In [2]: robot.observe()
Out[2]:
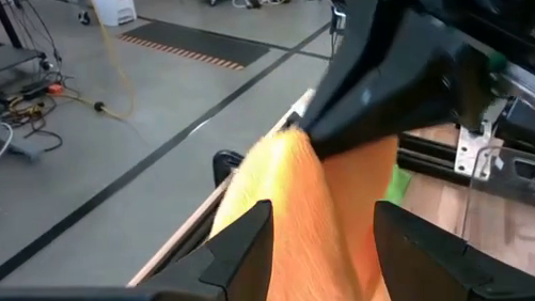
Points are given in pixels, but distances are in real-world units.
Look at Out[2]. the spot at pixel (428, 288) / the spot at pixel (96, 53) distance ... 3527 millimeters
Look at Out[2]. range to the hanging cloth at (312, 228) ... 130 millimeters
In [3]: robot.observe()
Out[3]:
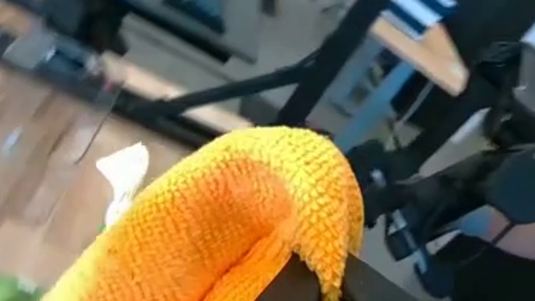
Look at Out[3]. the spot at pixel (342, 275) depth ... 89 millimeters
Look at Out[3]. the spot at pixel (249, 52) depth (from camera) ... 1143 millimeters
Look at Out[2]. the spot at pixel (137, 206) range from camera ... 1708 millimeters
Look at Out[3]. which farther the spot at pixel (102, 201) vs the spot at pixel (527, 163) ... The spot at pixel (102, 201)
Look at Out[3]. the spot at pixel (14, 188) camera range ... 569 millimeters
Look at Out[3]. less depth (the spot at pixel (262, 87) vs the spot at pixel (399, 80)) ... The spot at pixel (262, 87)
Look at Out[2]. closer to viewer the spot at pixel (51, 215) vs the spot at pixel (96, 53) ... The spot at pixel (51, 215)
